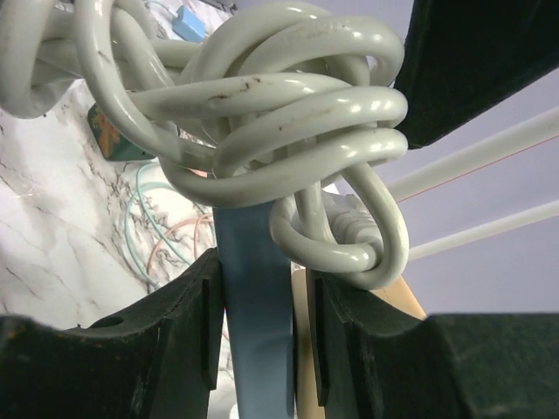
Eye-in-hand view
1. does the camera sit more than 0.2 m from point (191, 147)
no
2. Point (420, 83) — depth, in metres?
0.087 m
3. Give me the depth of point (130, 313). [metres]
0.079 m
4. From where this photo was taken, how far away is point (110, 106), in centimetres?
7.3 cm
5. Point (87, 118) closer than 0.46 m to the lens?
yes
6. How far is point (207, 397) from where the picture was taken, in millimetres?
100 mm
